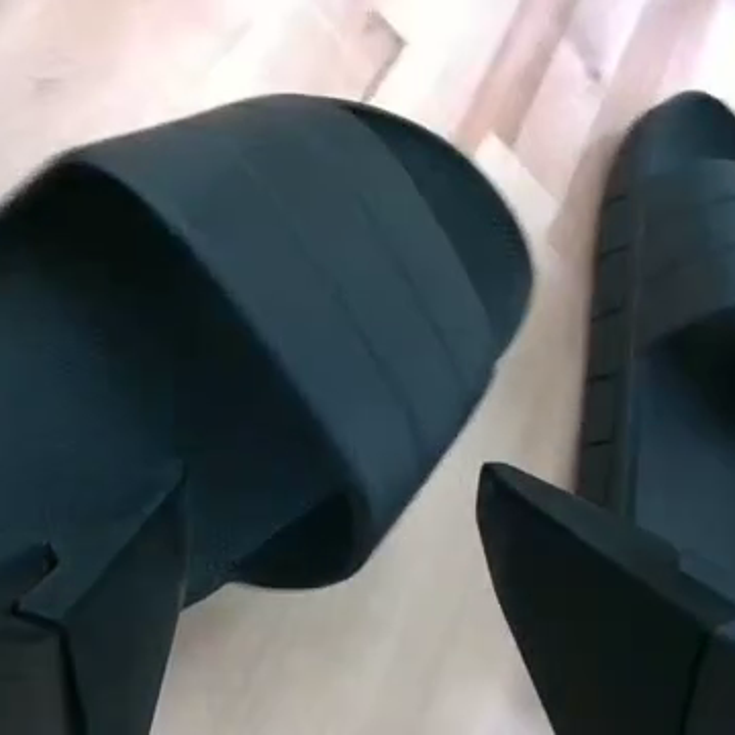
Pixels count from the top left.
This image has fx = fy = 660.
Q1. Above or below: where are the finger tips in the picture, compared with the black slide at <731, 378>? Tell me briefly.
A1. In the picture, the finger tips are below the black slide at <731, 378>.

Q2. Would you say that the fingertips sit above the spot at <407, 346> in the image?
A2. Nope.

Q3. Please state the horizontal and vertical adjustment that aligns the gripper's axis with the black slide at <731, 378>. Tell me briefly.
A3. Go 16.0 centimeters right and 3.0 centimeters down.

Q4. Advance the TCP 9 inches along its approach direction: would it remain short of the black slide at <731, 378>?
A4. Nope

